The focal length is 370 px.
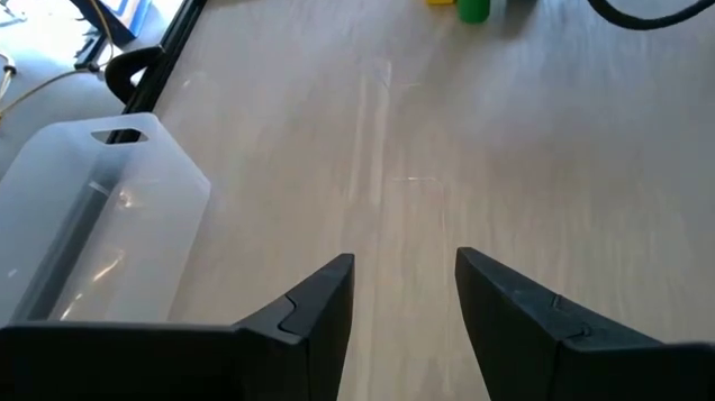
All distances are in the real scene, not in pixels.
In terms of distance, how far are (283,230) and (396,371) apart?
0.458 ft

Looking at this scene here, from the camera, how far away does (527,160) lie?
0.274 metres

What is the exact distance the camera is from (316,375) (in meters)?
0.061

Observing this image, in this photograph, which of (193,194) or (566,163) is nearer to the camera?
(566,163)

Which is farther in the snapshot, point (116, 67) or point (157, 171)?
point (116, 67)

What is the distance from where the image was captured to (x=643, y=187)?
0.796 ft

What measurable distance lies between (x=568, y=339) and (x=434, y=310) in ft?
0.629

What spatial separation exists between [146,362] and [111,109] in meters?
2.409

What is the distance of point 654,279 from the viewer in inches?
8.48

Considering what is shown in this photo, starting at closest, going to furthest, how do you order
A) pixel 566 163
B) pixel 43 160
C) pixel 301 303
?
1. pixel 301 303
2. pixel 566 163
3. pixel 43 160

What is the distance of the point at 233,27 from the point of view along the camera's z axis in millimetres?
471

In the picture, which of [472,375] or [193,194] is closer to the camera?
[472,375]

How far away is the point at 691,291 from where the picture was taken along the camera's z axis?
207 mm

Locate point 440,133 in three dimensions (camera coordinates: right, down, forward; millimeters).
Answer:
(70, -57, 307)

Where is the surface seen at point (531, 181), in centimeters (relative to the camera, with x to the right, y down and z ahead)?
(12.7, -1.4, 26.5)

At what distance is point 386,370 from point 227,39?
1.409ft

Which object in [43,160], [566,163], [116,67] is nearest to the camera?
[566,163]

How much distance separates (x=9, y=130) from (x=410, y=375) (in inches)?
113.89

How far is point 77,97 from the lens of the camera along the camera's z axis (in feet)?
7.041

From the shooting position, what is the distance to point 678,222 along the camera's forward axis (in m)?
0.227

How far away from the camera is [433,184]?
0.285 m

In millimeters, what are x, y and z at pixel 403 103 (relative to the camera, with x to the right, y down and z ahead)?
(42, -89, 334)

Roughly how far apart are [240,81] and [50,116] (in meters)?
2.401
